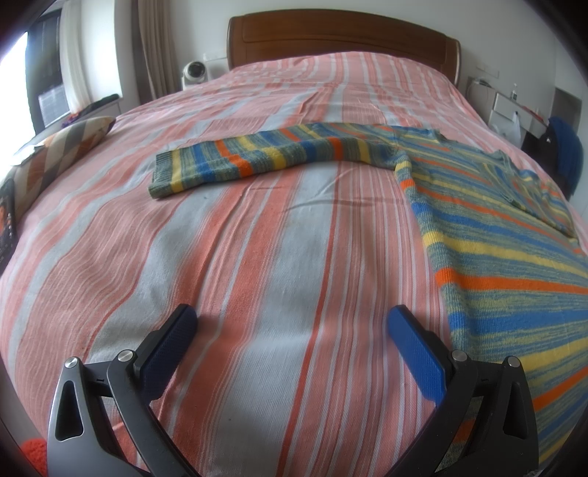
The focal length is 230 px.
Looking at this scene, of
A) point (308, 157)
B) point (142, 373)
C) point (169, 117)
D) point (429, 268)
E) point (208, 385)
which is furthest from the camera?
point (169, 117)

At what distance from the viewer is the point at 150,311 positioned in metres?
0.098

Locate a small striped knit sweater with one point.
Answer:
(507, 235)

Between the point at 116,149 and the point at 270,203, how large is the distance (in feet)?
1.034

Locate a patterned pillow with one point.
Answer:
[63,147]

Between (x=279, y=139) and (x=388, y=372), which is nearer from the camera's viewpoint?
(x=388, y=372)

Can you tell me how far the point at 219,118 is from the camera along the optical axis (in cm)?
32.1

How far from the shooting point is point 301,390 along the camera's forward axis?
0.078 meters

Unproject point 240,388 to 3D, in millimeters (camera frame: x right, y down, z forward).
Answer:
(-21, 62, 78)

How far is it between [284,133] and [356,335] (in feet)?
0.739

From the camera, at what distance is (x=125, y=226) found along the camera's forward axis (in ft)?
0.457

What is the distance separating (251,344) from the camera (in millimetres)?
93

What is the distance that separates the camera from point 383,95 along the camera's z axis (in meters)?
0.608

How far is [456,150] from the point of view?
27.1 centimetres

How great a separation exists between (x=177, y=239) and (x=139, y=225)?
0.041 meters

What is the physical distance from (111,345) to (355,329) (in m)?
0.123

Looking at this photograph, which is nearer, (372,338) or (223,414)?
(223,414)

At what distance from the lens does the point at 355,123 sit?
0.298 metres

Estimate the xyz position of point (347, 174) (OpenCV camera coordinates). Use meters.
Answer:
(0.051, -0.059, 0.193)
